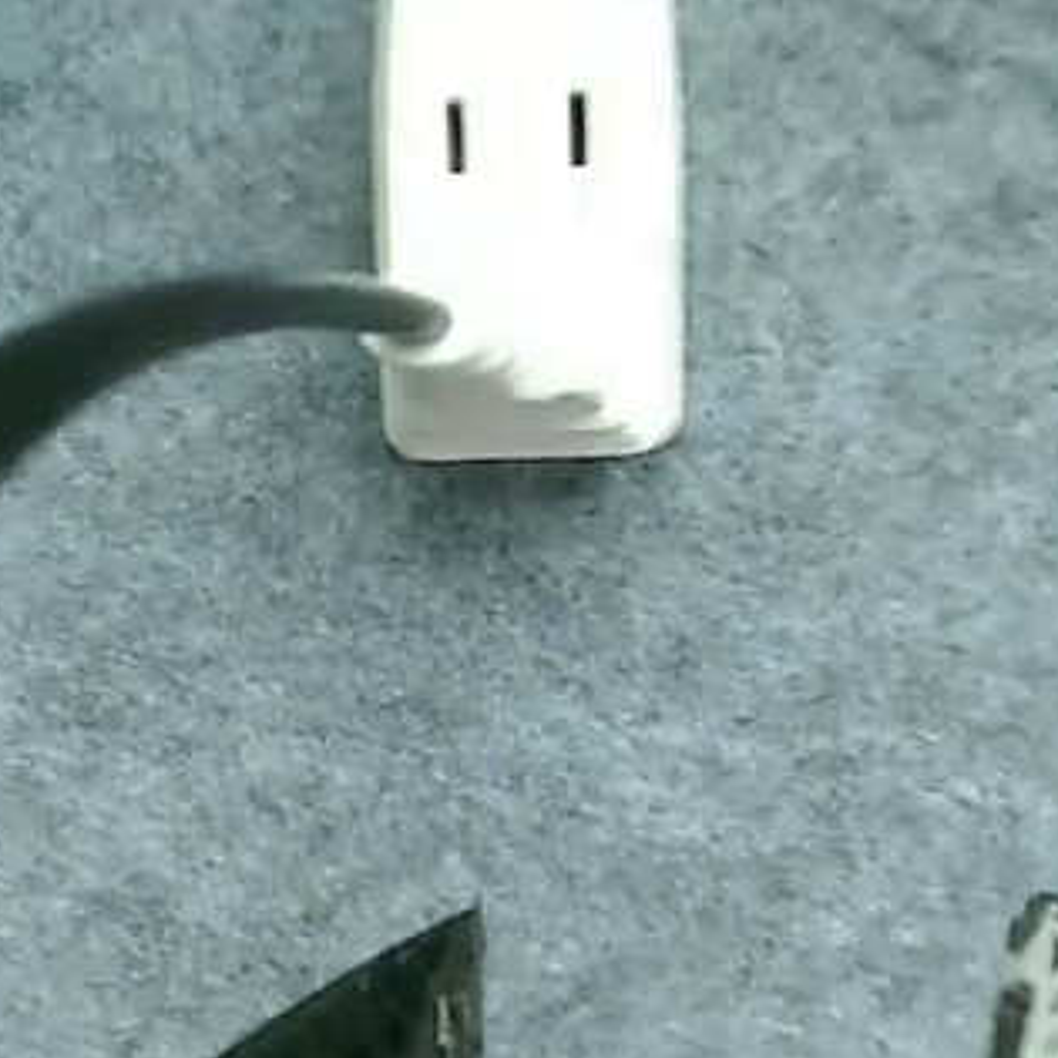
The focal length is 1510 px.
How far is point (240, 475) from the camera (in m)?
0.177
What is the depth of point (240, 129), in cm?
16.7
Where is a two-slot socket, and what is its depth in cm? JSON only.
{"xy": [525, 203], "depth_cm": 14.0}
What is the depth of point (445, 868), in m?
0.185
